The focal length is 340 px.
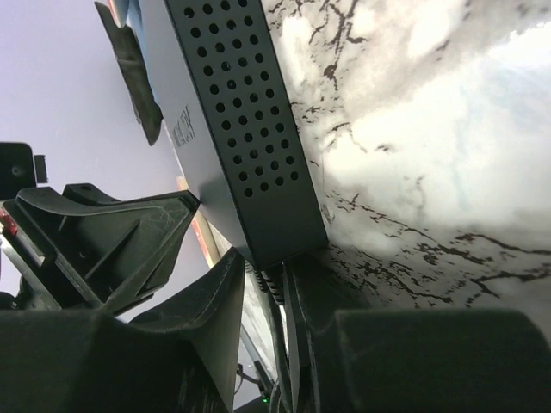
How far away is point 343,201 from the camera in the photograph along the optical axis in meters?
0.090

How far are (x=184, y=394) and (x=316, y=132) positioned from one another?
68mm

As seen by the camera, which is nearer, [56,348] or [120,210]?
[56,348]

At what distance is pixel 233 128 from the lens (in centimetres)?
9.5

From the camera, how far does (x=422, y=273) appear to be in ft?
0.229

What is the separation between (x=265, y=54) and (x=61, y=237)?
190 millimetres

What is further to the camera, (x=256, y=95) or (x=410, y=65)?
(x=256, y=95)

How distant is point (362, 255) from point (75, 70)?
0.723 meters

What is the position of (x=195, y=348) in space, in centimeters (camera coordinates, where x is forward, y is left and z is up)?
(6.3, 1.6, -2.7)

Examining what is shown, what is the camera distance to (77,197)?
0.775ft

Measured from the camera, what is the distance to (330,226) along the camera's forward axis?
10.4 centimetres

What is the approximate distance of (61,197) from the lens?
0.226 m

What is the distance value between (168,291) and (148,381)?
71.0cm

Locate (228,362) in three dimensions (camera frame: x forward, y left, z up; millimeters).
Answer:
(102, 15, -47)

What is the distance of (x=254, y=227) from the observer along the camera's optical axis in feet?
0.327

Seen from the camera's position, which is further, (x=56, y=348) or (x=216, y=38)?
(x=216, y=38)

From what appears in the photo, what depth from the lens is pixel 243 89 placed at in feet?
0.308
